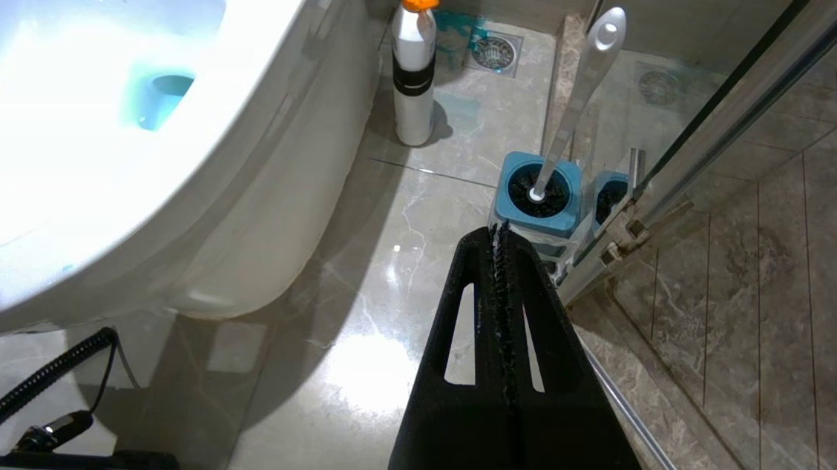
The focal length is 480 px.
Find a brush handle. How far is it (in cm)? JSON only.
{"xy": [607, 34], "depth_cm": 34.7}
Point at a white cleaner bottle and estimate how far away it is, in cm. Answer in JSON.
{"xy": [412, 27], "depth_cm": 59.5}
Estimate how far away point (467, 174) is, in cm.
80.1
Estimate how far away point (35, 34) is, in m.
0.476
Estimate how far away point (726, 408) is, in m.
0.661
